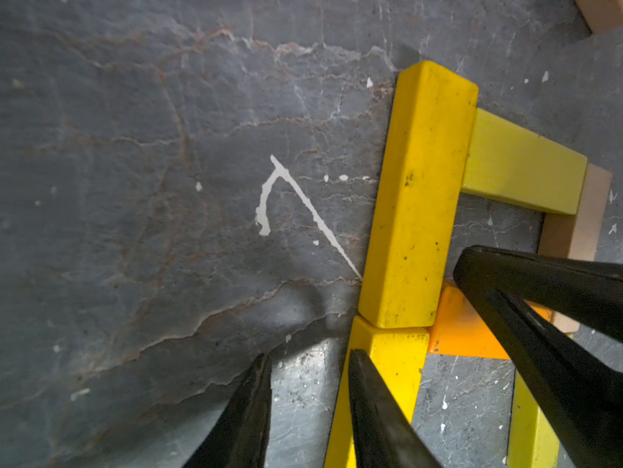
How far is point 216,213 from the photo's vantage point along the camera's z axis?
8.2cm

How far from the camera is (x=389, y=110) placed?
0.100 metres

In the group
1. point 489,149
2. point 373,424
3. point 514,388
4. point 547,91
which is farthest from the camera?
point 514,388

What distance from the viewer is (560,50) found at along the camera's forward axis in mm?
136

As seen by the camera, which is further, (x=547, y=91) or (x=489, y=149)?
(x=547, y=91)

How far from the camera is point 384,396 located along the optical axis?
6.8cm

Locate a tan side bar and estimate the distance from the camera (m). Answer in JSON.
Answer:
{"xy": [592, 211], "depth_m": 0.144}

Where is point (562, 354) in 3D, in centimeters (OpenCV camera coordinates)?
(8.1, 3.7, 8.7)

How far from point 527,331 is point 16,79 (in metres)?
0.164

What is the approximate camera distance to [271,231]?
0.294ft

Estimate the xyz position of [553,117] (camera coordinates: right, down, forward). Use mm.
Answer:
(133, -60, 142)

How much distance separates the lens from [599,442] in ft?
0.255

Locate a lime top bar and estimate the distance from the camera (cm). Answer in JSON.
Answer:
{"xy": [520, 162], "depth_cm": 11.4}

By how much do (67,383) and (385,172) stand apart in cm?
11.7

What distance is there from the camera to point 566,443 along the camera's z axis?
8.5cm

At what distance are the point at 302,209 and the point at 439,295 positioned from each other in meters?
0.064

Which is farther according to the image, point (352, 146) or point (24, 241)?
point (352, 146)

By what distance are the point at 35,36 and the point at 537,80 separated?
0.653 ft

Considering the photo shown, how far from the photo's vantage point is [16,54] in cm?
5.9
